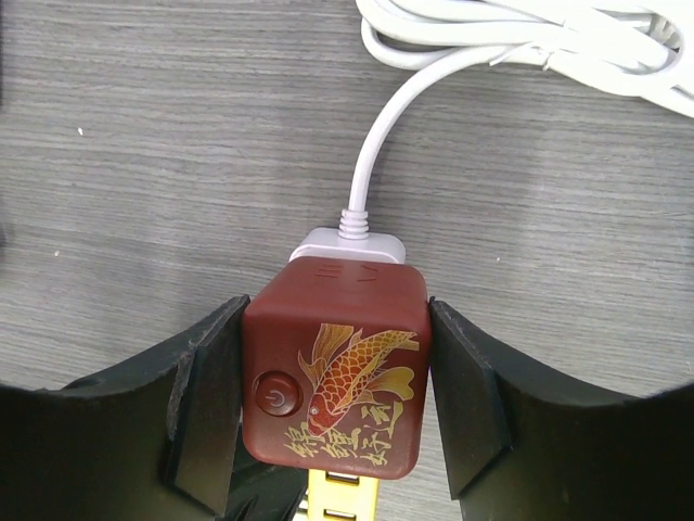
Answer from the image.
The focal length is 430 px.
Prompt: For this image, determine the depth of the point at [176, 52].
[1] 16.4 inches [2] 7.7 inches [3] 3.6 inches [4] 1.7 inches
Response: 2

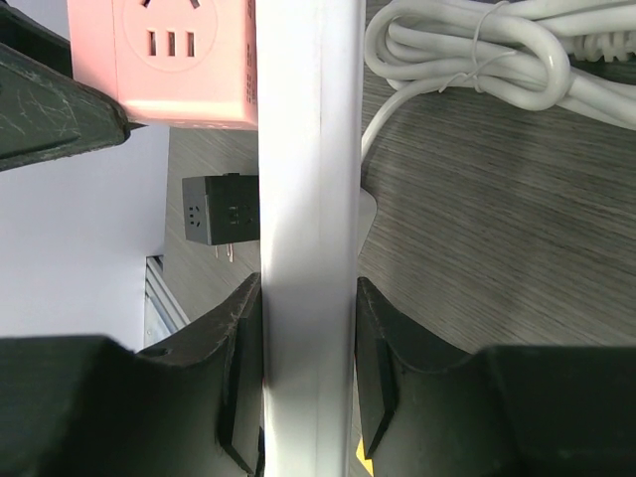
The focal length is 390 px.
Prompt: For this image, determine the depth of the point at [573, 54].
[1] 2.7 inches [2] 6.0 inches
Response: 2

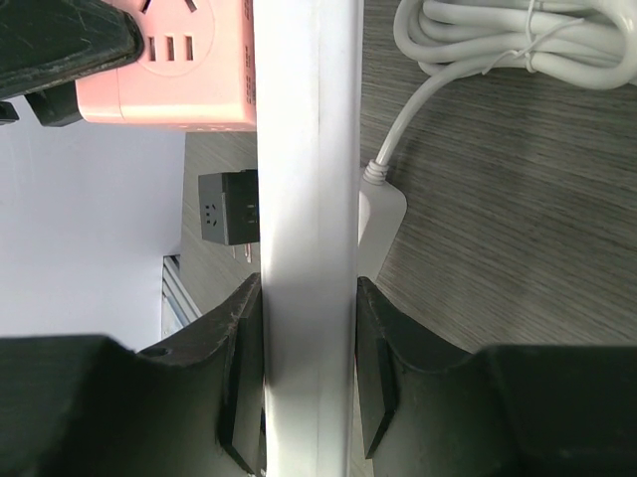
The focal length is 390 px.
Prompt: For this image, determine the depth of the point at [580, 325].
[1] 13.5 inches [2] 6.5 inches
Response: 2

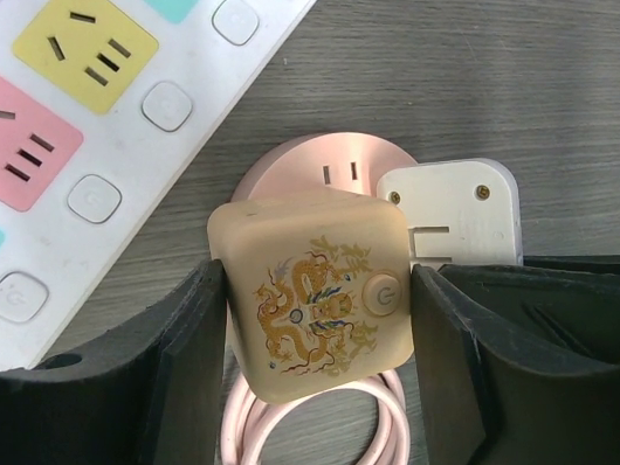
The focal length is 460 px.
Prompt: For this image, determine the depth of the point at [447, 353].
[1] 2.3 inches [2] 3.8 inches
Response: 2

